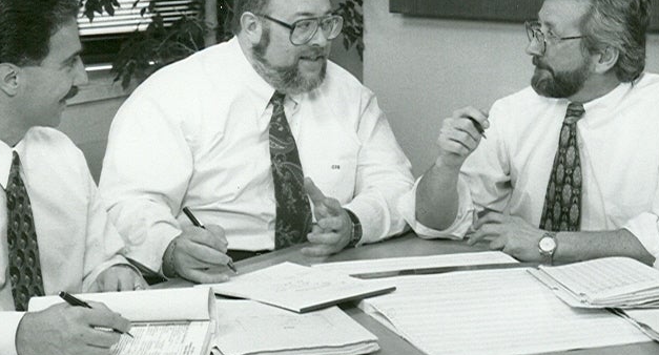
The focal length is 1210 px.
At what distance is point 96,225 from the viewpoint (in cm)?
253

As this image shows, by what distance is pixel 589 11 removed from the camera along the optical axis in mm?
3035

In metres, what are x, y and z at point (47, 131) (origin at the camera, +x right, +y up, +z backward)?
(-0.59, 0.09, -2.50)

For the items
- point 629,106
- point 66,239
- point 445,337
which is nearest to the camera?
point 445,337

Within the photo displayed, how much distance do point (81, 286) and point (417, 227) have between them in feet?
2.71

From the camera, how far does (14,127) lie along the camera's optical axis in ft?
7.65

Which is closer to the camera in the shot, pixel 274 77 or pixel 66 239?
pixel 66 239

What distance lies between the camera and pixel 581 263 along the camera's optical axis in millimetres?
2439

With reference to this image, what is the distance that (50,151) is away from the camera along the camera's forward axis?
2.46 metres

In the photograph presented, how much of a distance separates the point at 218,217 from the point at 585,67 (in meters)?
1.00

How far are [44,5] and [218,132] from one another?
0.87 metres

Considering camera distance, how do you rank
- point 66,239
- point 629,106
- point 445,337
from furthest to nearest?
point 629,106 → point 66,239 → point 445,337

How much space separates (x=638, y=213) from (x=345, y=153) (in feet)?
2.49

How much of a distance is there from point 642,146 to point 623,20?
0.32 meters

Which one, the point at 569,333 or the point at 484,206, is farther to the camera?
the point at 484,206

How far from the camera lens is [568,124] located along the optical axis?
3042 millimetres

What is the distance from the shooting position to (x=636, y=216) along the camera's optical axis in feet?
9.77

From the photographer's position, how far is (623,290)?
7.07 feet

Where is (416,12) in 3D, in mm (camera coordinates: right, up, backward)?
(286, 544, -3989)

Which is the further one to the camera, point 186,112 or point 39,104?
point 186,112

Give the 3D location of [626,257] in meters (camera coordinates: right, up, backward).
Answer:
(0.61, -0.17, -2.52)

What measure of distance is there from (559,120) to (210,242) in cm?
113

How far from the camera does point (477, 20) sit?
154 inches
